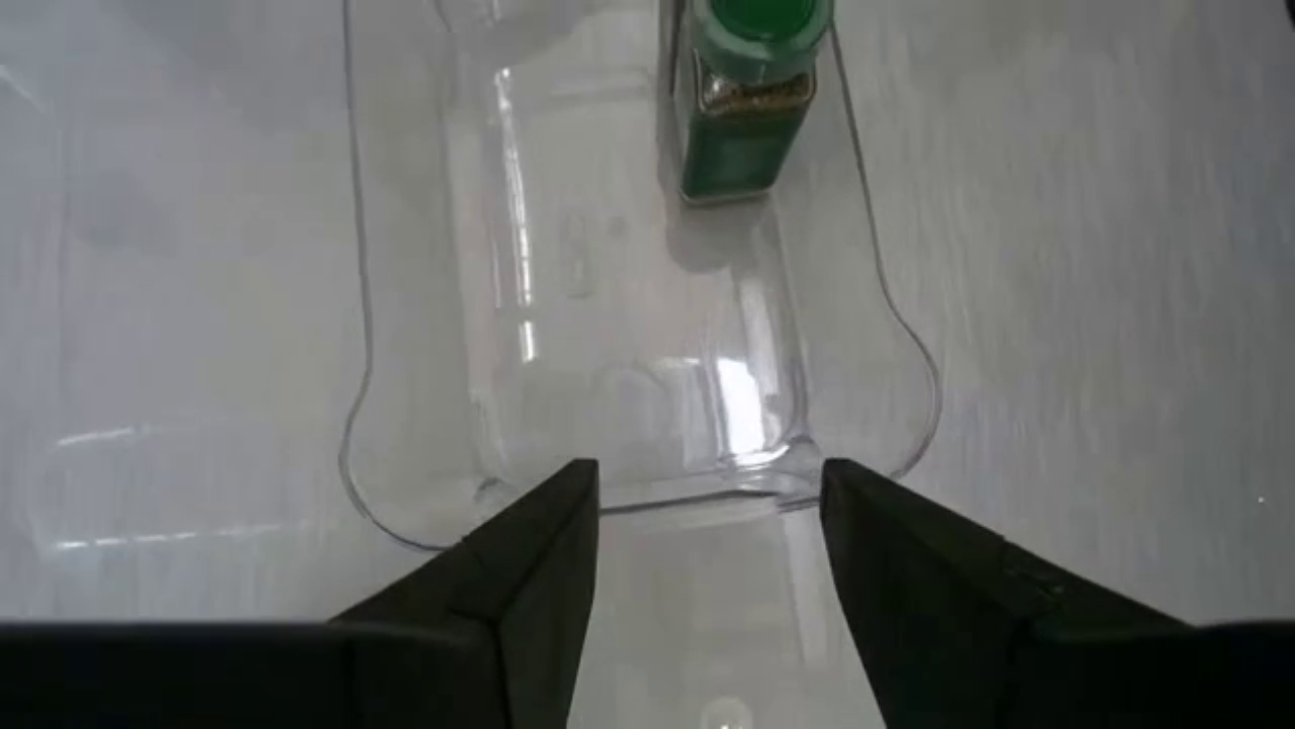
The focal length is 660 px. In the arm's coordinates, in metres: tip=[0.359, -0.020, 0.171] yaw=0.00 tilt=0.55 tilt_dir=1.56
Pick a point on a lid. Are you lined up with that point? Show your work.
Lid: pixel (757, 37)
Going straight down, the gripper lands at: (677, 497)
Gap right in the picture ~ 0.022 m
Gap up in the picture ~ 0.134 m
Picture right, in the arm's axes = (cos(yaw), sin(yaw)) = (cos(0.00), sin(0.00)) = (1.000, 0.000)
Picture up, in the arm's axes = (-sin(yaw), cos(yaw)) = (0.000, 1.000)
Move = gap right * picture right + gap up * picture up = 0.022 * (1.000, 0.000) + 0.134 * (0.000, 1.000) = (0.022, 0.134) m
Target = tip + move = (0.359, -0.020) + (0.022, 0.134) = (0.381, 0.114) m
Length of the move = sqrt(0.022**2 + 0.134**2) = 0.136 m
Lined up (within 0.02 m)? 0.136 >= 0.02, so no
